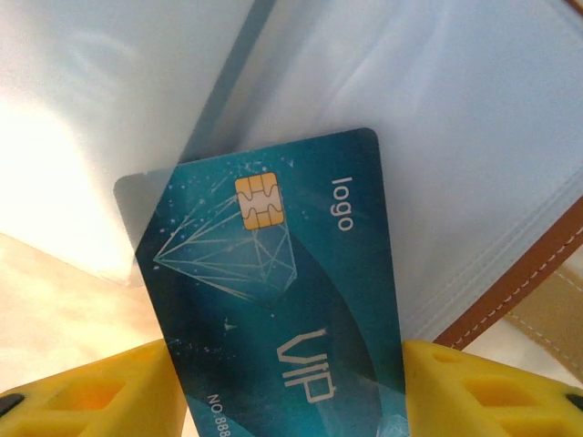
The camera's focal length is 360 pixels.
Operator: Estimate how far the credit card @ (273, 300) lies from the point at (105, 397) in the physical scene. (Unit: inches)
Robot: It comes to 1.5 in.
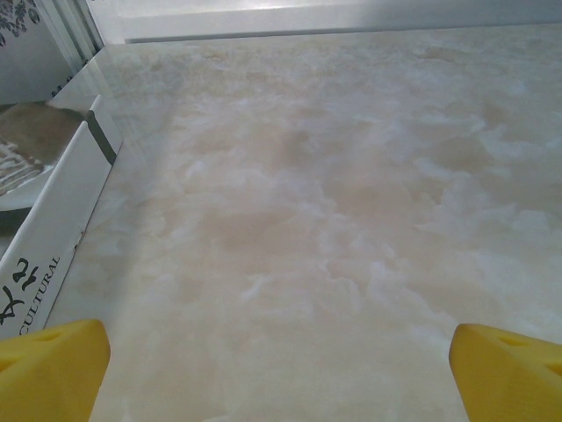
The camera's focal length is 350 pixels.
Operator: Estimate how far the white-grey printed booklet @ (45, 211) lies from the point at (311, 35) in the physical scene. (Unit: inches)
Robot: It comes to 12.4 in.
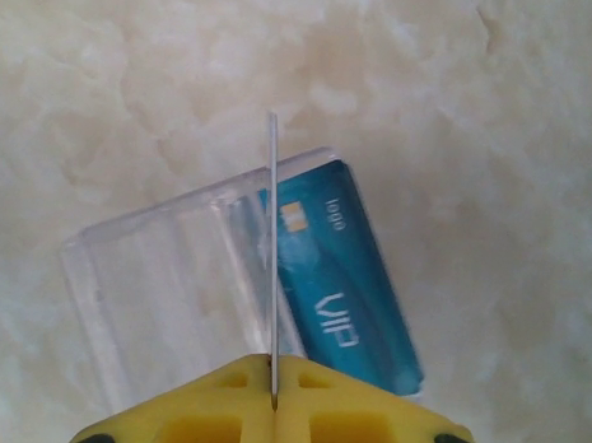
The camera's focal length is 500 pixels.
Operator: Estimate how far the point at (158, 190) lies from the blue credit card @ (341, 284) in the physical scene. (Unit: inches)
Robot: It comes to 4.0 in.
